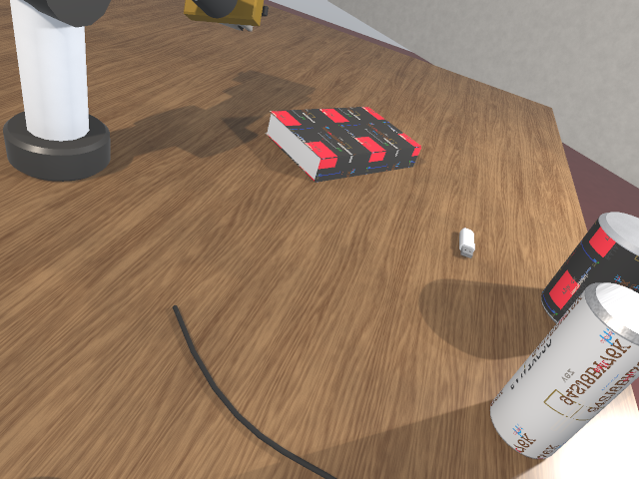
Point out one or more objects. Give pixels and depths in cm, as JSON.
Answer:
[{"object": "can", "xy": [571, 372], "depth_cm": 29.3}]

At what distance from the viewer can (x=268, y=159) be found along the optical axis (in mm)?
584

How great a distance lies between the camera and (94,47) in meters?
0.71

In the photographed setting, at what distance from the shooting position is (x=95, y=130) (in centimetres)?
47.1

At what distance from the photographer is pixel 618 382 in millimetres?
283

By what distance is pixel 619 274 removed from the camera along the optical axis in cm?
41.6

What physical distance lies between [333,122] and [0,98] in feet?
1.30

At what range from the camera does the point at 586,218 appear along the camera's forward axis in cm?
258.9

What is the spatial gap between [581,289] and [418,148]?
11.47 inches

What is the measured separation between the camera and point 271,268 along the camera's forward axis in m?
0.43

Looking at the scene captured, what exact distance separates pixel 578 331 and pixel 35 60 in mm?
457

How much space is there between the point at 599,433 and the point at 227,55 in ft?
2.52

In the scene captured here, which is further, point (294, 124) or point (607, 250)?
point (294, 124)

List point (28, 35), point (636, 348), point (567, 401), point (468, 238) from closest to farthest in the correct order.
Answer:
point (636, 348) < point (567, 401) < point (28, 35) < point (468, 238)

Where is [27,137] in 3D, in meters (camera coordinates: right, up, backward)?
(-0.268, 0.094, -0.433)

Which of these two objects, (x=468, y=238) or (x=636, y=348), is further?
(x=468, y=238)

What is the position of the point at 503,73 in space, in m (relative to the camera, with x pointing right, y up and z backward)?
(1.479, 1.335, -3.788)

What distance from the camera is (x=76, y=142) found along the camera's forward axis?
1.464 ft
